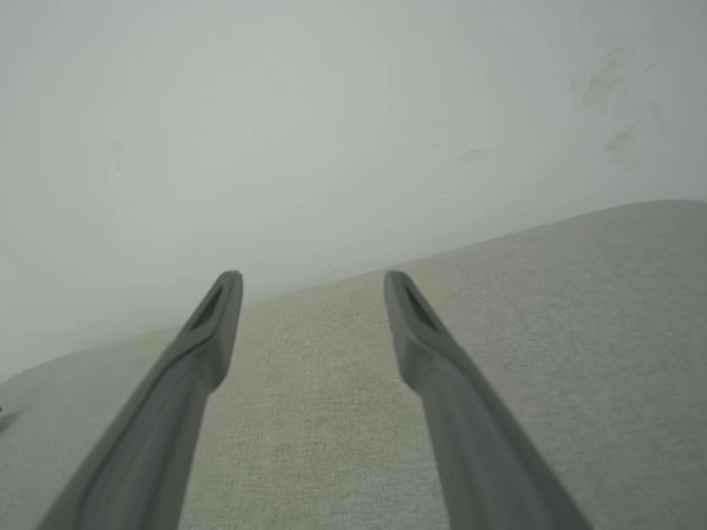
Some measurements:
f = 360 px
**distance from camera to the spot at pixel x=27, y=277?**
Around 665mm.

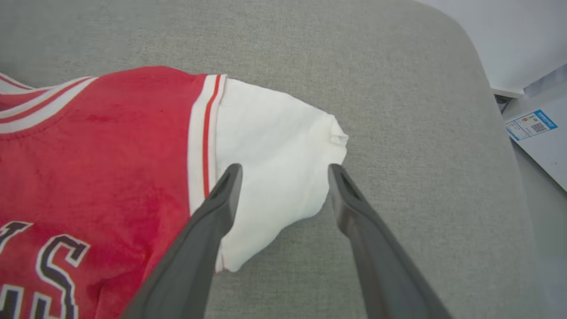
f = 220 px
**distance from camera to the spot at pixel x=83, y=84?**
Around 144mm.

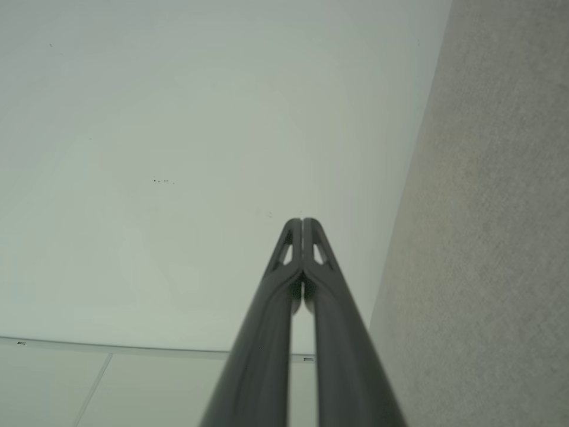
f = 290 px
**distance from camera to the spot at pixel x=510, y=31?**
Around 173mm.

